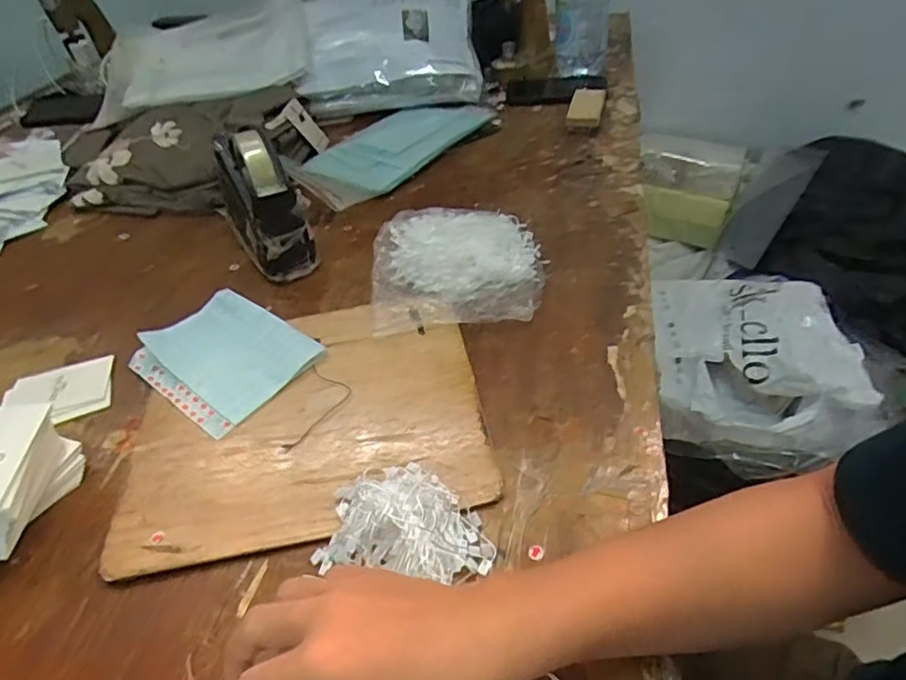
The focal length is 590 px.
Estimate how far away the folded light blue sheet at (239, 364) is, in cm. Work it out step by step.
Edge pixels: (139, 331), (244, 420)
Physical size ≈ 13.0 cm
Size in the image = √((244 - 139)² + (420 - 331)²) = 138 px
Depth = focal length · physical size / size in the image = 590 · 13.0 / 138 = 55.6 cm
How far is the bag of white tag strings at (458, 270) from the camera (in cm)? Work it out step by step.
Edge pixels: (371, 270), (543, 270)
Physical size ≈ 17.8 cm
Size in the image = 543 - 371 = 172 px
Depth = focal length · physical size / size in the image = 590 · 17.8 / 172 = 61.1 cm
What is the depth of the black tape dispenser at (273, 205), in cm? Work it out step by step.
Edge pixels: (235, 130), (292, 282)
Physical size ≈ 18.5 cm
Size in the image = √((292 - 235)² + (282 - 130)²) = 162 px
Depth = focal length · physical size / size in the image = 590 · 18.5 / 162 = 67.4 cm
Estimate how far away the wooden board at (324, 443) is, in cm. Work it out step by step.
Edge pixels: (99, 561), (502, 475)
Physical size ≈ 34.8 cm
Size in the image = √((502 - 99)² + (561 - 475)²) = 412 px
Depth = focal length · physical size / size in the image = 590 · 34.8 / 412 = 49.8 cm
